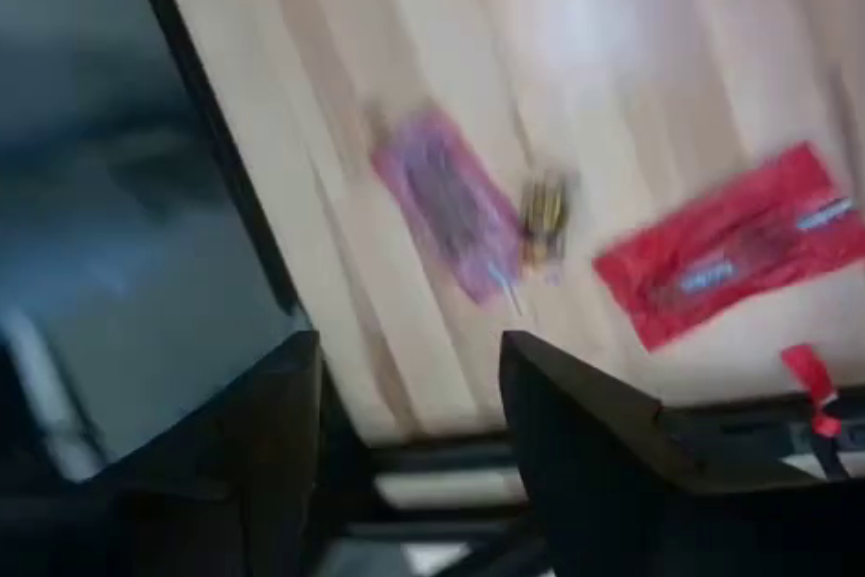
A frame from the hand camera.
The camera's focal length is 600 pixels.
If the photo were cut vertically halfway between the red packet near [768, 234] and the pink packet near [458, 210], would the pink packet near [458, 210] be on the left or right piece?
Left

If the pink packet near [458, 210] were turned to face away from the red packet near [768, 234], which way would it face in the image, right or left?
Left

